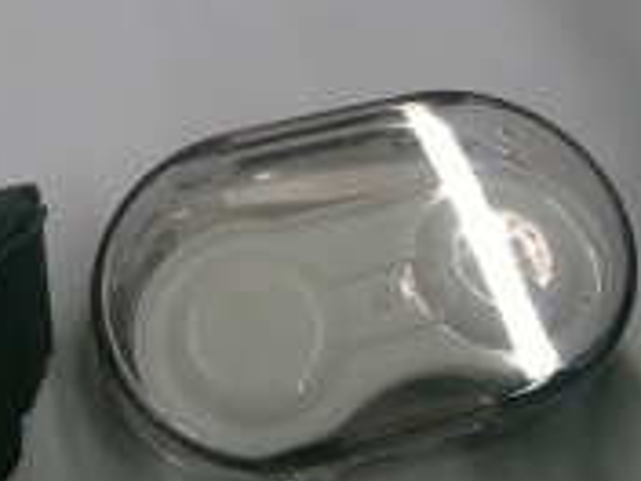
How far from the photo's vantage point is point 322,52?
12.5cm

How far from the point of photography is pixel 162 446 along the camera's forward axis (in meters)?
0.094

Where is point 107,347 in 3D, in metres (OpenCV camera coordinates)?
(-0.023, 0.012, 0.087)

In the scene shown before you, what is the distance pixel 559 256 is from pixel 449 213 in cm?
1.4

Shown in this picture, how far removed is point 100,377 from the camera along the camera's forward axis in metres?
0.102

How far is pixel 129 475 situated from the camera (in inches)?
3.85

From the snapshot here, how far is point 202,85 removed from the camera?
4.76 inches

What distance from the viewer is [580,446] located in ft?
0.341

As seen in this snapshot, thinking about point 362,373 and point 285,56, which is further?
point 285,56

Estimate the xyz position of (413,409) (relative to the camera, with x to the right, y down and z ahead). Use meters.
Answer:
(0.010, 0.018, 0.087)

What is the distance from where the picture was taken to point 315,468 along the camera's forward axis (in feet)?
0.279

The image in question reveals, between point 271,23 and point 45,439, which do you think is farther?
point 271,23

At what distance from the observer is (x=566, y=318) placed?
0.092 metres

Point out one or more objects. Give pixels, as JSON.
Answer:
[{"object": "clear oval plastic case", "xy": [358, 286]}]

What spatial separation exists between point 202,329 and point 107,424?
0.073ft

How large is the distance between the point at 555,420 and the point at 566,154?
3.4cm

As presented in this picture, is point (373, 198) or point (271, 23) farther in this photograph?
point (271, 23)

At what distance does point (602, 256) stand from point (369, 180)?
0.029 metres
